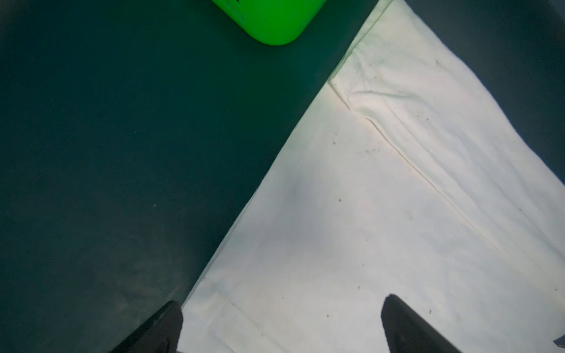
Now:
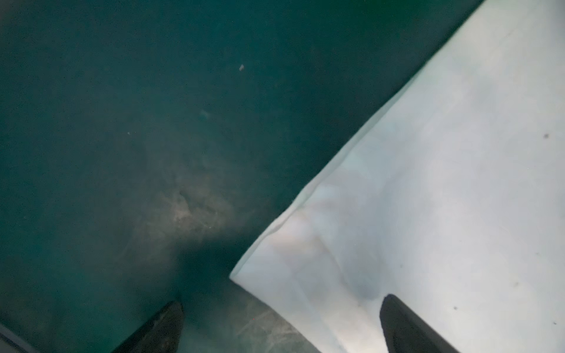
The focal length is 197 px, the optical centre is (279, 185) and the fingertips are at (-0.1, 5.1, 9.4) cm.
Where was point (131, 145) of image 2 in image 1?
[81, 269]
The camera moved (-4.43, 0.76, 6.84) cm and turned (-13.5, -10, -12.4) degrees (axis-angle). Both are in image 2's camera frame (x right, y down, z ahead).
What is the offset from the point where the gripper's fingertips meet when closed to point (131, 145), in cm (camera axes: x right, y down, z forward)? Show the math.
Same point in image 1: (81, 269)
Lens distortion: small, but non-square pixels can throw off triangulation
Depth ≈ 8.3 cm
Right of the camera = (x − centre x) × depth / focal length = (131 − 279) × 8.3 / 197 = -6.2 cm
Down from the camera = (y − centre y) × depth / focal length = (145 − 185) × 8.3 / 197 = -1.7 cm
Offset = (right, down, depth) − fingertips = (-6.2, -1.7, 8.3) − (-0.1, 5.1, 9.4) = (-6.1, -6.8, -1.1) cm
Between the fingers? no
